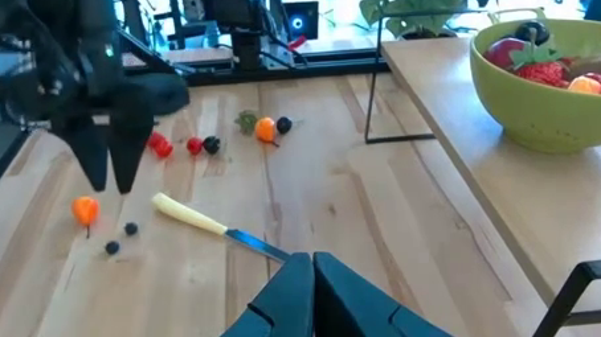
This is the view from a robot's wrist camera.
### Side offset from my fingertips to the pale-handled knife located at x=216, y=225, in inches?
Just about 3.2 inches to the left.

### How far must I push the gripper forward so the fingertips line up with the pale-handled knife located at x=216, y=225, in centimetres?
35.7 centimetres along the approach axis.

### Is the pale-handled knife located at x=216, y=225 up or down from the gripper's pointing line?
The gripper should go down.

